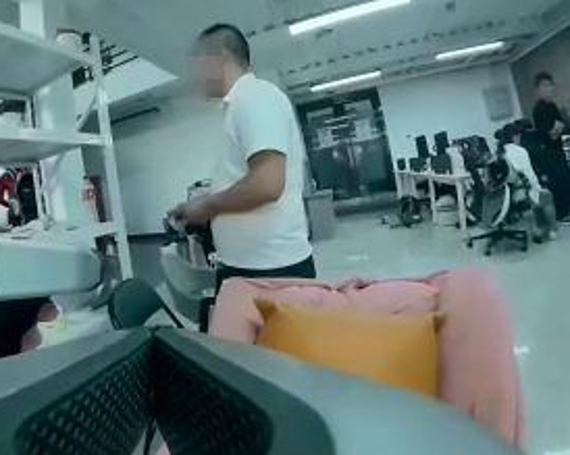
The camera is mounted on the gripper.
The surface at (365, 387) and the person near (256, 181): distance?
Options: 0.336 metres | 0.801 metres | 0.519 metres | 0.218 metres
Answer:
0.801 metres
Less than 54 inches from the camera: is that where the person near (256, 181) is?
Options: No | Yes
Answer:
Yes
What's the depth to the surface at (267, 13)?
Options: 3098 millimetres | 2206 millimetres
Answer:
3098 millimetres
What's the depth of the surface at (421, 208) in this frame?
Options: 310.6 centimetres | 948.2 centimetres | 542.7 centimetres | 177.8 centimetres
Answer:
542.7 centimetres
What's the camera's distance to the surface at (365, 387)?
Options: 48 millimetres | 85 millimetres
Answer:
85 millimetres
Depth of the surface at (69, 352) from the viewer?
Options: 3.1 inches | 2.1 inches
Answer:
3.1 inches
